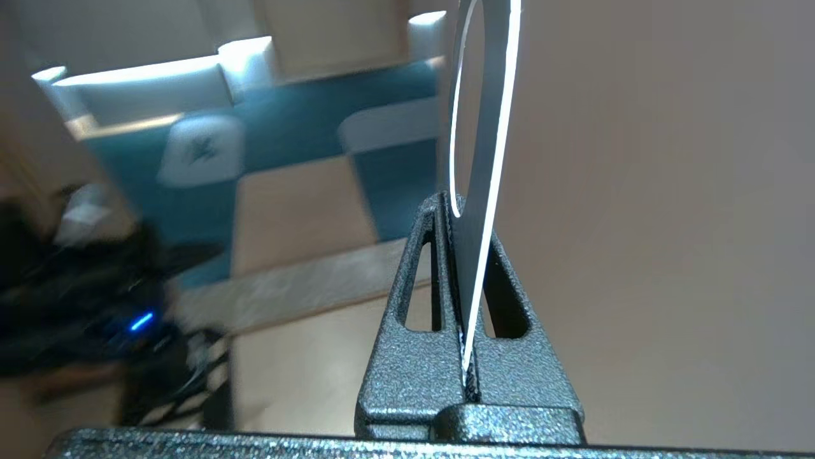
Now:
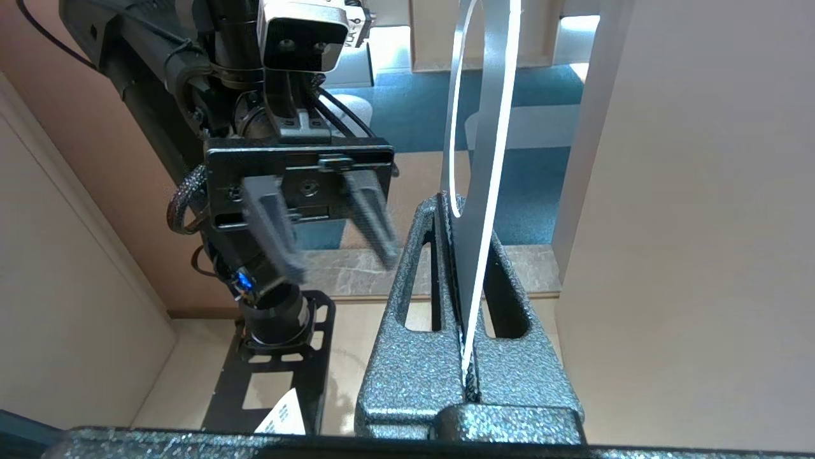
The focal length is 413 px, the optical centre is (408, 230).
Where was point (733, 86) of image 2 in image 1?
[539, 68]
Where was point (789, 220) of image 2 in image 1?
[595, 173]
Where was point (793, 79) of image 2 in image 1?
[574, 59]
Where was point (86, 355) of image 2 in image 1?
out of view
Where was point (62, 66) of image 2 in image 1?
out of view
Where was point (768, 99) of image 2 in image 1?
[563, 77]
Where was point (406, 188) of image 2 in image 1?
[291, 203]
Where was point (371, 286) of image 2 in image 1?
[272, 312]
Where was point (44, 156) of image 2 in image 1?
out of view
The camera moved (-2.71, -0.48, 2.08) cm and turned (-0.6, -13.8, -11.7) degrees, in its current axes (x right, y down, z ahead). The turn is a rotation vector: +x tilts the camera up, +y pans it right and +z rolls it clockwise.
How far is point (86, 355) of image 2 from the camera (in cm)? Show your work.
In image 1: out of view, so can't triangulate
Depth by eye ~ 95.5 cm
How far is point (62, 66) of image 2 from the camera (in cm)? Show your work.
In image 1: out of view, so can't triangulate
Depth by eye ~ 78.0 cm
